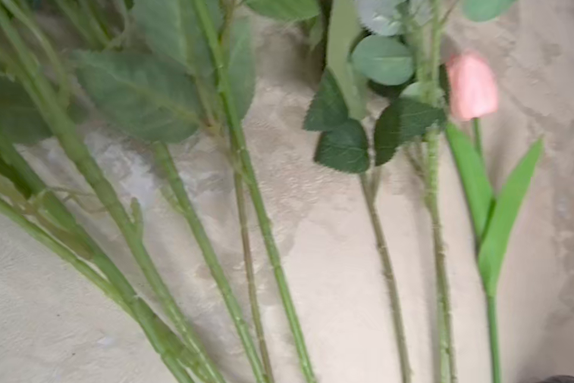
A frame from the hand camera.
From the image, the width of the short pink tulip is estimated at 0.030m.
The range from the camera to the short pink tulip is 0.262m.
